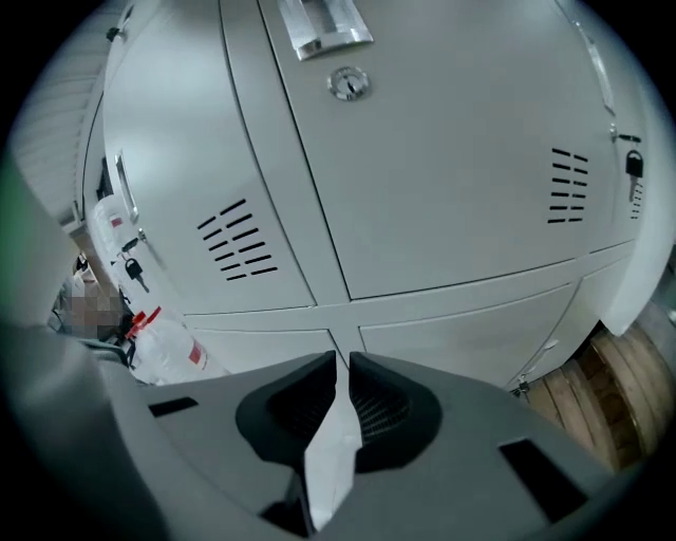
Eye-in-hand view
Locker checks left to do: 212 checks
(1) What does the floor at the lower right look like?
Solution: Brown wood planks
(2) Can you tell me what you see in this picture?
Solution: A wide-angle view past your gripper shows pale metal lockers with vent slots, handles and keys, with white containers at the left and a wood-look floor at the lower right.
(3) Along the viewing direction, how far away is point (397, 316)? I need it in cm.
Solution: About 13.6 cm from the camera.
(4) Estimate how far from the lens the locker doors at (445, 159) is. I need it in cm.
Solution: About 7.1 cm.
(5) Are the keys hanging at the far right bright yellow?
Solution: No, the key hanging at the far right is black-topped, not bright yellow.
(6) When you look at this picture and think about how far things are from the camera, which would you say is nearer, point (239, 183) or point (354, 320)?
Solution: Point (239, 183) is the nearer one.
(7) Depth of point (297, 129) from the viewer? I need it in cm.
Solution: About 7.4 cm from the camera.
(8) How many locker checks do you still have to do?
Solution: I still have 212 checks to do.
